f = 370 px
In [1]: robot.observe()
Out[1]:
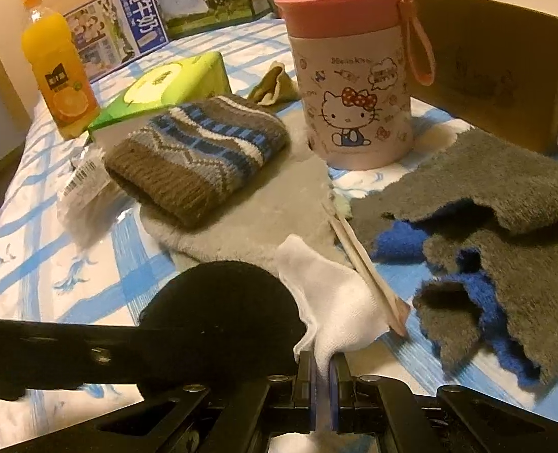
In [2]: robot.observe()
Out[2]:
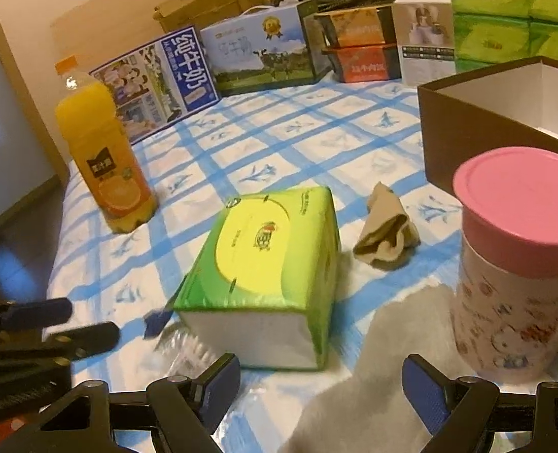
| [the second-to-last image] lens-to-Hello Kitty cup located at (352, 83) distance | 24.6 centimetres |
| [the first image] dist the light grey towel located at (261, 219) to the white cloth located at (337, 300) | 11.1 centimetres |
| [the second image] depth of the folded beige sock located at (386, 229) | 33.6 centimetres |
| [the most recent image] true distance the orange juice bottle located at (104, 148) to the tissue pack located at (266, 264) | 35.4 centimetres |
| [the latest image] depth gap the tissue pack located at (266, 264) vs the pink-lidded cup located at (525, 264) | 10.6 centimetres |
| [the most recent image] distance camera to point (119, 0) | 134.2 centimetres |
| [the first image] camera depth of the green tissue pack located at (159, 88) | 32.2 centimetres |
